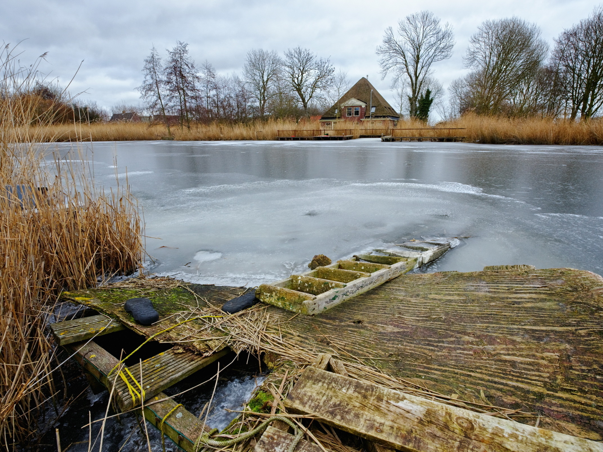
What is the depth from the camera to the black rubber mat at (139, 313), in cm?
202.0
